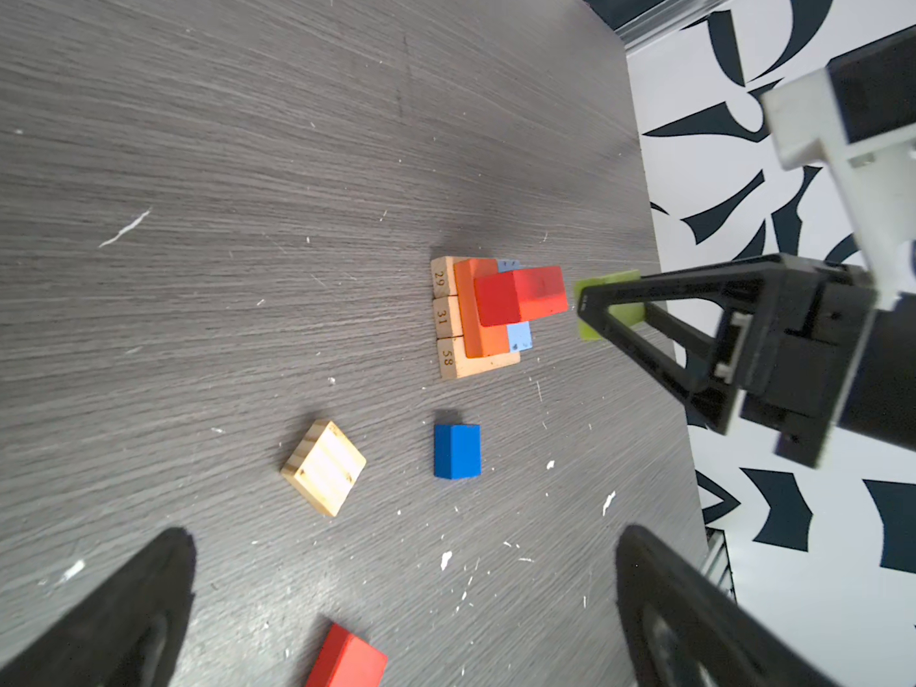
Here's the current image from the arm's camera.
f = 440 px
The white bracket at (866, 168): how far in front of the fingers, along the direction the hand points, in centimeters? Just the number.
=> 10.5
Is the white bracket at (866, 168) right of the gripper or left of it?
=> right
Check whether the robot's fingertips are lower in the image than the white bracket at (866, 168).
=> yes
